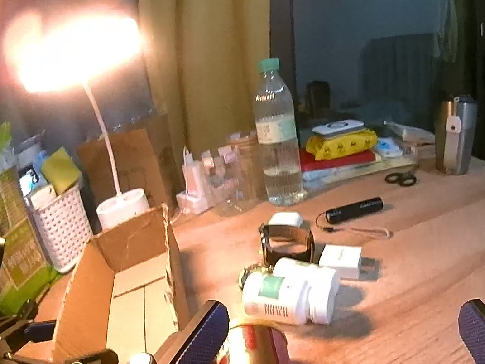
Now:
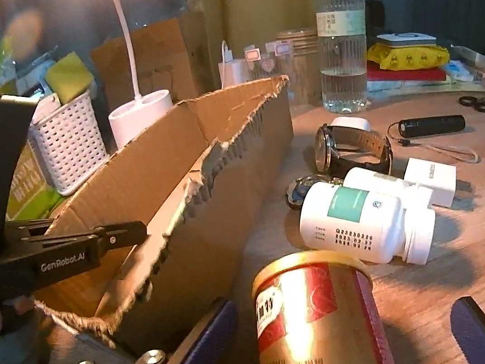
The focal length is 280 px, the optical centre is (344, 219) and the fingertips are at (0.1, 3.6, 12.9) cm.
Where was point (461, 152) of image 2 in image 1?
[375, 231]
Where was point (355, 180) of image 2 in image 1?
[281, 268]
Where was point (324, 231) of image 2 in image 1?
[257, 305]
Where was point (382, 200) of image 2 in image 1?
[292, 284]
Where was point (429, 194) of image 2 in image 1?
[332, 274]
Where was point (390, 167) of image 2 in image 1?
[311, 254]
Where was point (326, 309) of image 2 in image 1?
[251, 348]
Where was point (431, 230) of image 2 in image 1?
[326, 300]
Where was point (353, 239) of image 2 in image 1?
[276, 310]
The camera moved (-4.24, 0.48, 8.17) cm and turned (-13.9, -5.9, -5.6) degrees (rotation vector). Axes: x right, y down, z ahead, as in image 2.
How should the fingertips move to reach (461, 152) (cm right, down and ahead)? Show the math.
Same point in image 1: (375, 231)
Lens distortion: too large to triangulate
Depth by eye ≈ 27.7 cm
Right of the camera ≈ 12.7 cm
Down from the camera ≈ -7.2 cm
Offset = (right, down, depth) - fingertips = (12.7, -7.2, 27.7) - (0.1, 3.6, 12.9) = (12.6, -10.8, 14.8) cm
Is that point where the fingertips would close? no
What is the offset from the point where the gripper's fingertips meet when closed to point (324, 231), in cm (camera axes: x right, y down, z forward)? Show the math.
Same point in image 1: (257, 305)
Lens distortion: too large to triangulate
Depth by eye ≈ 15.8 cm
Right of the camera = (x - centre x) * depth / focal length = (324 - 344) * 15.8 / 280 = -1.1 cm
Down from the camera = (y - centre y) * depth / focal length = (231 - 219) * 15.8 / 280 = 0.7 cm
Offset = (right, down, depth) - fingertips = (-1.1, 0.7, 15.8) - (0.1, 3.6, 12.9) = (-1.2, -2.9, 2.9) cm
Is that point where the fingertips would close? no
